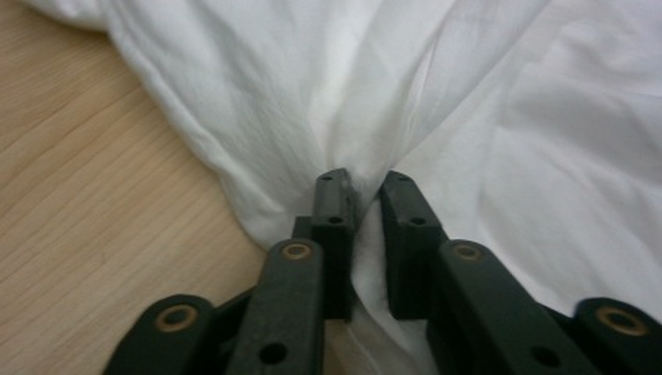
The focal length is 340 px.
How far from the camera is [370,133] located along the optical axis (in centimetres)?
12.6

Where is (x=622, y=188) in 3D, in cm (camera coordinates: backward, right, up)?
(-13.0, 11.2, 0.0)

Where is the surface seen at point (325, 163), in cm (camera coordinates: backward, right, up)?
(-11.8, -0.2, 0.9)

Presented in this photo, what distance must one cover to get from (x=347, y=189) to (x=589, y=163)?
11.2cm

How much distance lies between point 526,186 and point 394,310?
0.08 meters

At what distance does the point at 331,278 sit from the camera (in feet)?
0.26

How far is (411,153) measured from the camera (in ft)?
0.43

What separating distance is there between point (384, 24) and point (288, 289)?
5.82 inches

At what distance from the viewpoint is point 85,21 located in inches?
6.21

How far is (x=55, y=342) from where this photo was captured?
10.5cm

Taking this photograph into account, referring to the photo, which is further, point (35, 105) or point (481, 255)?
point (35, 105)

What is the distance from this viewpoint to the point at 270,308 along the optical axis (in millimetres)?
57

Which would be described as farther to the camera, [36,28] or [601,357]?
[36,28]

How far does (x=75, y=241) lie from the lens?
0.12m

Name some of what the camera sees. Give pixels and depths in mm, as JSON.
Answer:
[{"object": "white cloth", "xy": [328, 94], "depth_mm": 142}]

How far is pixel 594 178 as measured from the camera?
13.4 cm

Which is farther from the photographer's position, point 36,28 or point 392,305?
point 36,28

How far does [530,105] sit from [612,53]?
0.216ft
